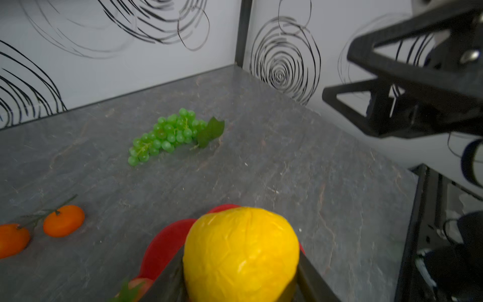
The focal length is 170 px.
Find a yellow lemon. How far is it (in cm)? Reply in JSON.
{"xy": [240, 258], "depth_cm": 6.1}
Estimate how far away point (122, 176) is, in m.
0.32
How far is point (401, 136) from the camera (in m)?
0.18
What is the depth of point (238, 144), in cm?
42.6
